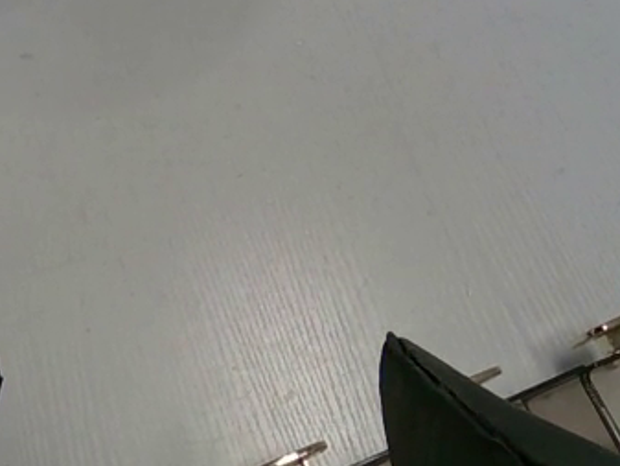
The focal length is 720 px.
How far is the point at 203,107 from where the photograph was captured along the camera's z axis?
39.0 centimetres

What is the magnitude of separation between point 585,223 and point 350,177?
0.403ft

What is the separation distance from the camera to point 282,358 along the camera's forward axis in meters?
0.34

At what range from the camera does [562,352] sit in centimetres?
36.1

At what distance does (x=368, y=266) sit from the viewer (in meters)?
0.37

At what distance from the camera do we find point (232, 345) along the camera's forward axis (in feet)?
1.12

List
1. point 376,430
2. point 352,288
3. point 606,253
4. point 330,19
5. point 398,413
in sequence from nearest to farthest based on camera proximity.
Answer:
1. point 398,413
2. point 376,430
3. point 352,288
4. point 606,253
5. point 330,19

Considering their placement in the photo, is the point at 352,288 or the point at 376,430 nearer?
the point at 376,430

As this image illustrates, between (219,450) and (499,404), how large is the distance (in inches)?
9.20

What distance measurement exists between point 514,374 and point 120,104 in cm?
24.4

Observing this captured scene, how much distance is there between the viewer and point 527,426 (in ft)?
0.33

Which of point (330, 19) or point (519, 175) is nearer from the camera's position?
point (519, 175)

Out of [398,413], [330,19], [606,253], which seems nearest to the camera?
[398,413]

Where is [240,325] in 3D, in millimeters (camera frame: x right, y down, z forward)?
(-34, 44, 345)

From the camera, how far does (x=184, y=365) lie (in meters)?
0.33

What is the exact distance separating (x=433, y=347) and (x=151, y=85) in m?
0.20

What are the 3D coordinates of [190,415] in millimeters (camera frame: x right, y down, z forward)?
(-55, 84, 325)

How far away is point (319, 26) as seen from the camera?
0.42 m

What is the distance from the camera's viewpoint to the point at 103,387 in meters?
0.32

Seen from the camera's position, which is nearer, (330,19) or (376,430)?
(376,430)

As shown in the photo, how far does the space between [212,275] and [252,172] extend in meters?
0.06

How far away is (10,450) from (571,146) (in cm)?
32.5

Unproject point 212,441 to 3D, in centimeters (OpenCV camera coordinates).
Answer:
(-4.5, 9.5, 32.1)
